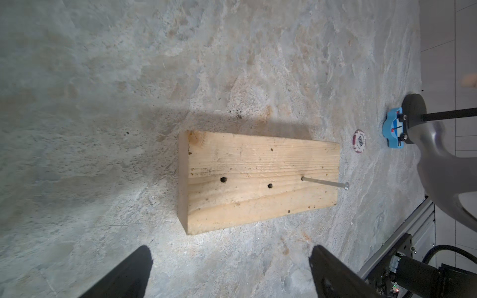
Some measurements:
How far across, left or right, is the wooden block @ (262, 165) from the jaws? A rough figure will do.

3 cm right or so.

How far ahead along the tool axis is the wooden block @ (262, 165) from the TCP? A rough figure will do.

8 cm from the fingertips.

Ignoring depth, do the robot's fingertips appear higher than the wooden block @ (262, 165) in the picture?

No.

